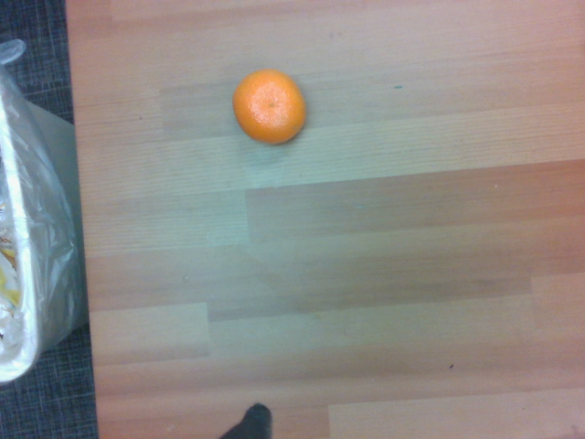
Let me check the distance from the tangerine at (268, 106) to the white wastebasket at (23, 265).
[A] 21.5 cm
[B] 37.1 cm
[C] 63.9 cm
[D] 12.5 cm
-> [A]
So how far away from us is the tangerine at (268, 106) in this picture?
[A] 40.8 cm
[B] 22.7 cm
-> [A]
Measure how far the point at (397, 318) and the point at (223, 271) are from each other.
[A] 25.0 cm
[B] 14.2 cm
[C] 4.5 cm
[D] 8.0 cm
-> [B]
Estimate depth: the white wastebasket at (23, 265).
[A] 74.5 cm
[B] 244.3 cm
[C] 41.2 cm
[D] 134.9 cm
-> [C]
